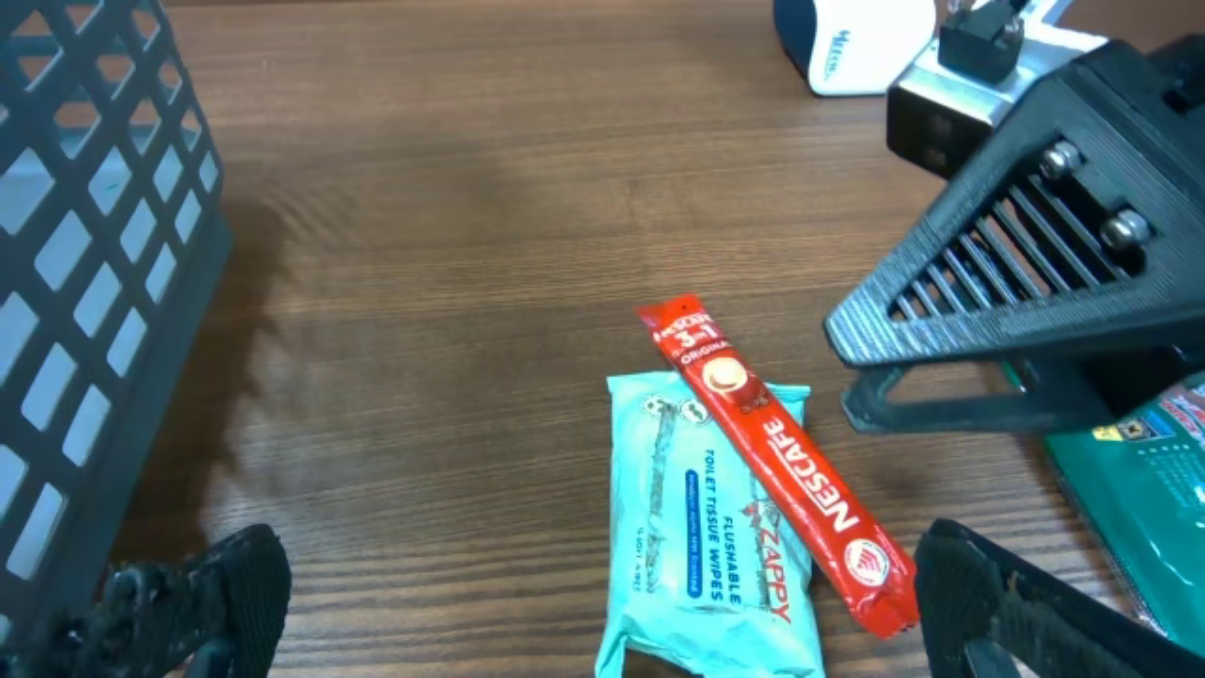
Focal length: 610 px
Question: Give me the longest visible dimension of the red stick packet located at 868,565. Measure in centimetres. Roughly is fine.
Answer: Around 15 cm long.

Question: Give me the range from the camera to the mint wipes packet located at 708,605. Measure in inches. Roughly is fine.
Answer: Depth: 7 in.

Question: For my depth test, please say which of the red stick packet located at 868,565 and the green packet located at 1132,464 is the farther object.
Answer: I'd go with the green packet.

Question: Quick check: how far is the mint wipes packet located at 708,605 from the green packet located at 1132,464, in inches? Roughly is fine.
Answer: approx 7 in

